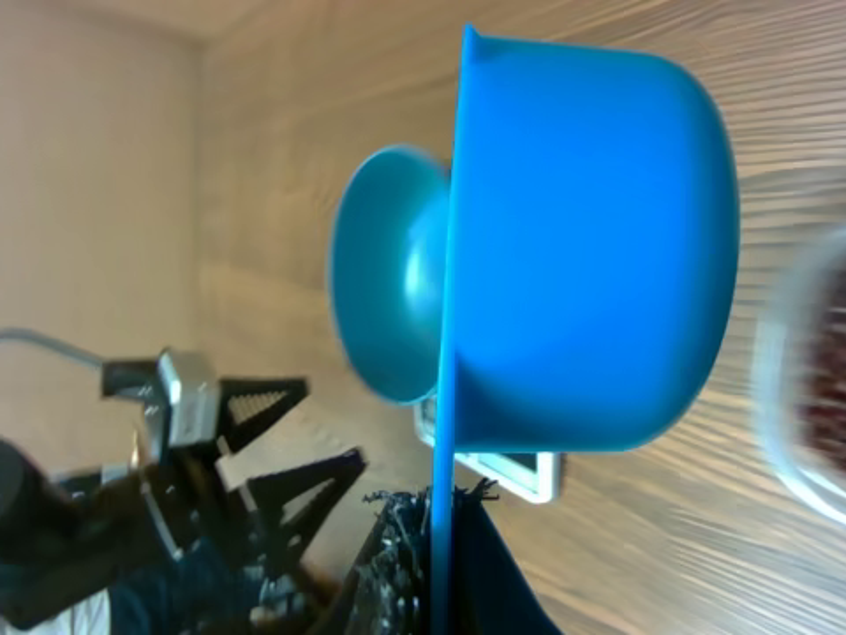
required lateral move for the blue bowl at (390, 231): Left.
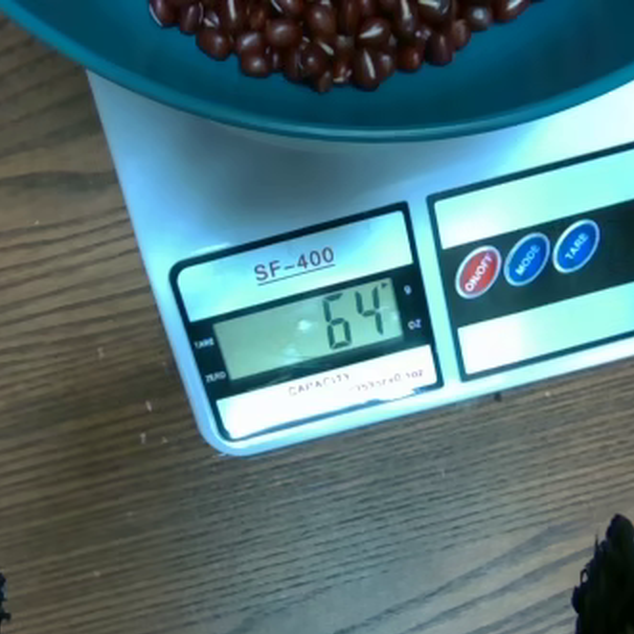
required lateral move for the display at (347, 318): Right.
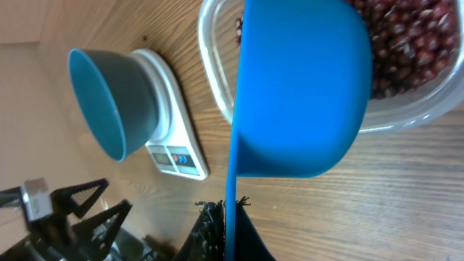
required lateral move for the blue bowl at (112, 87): Left.
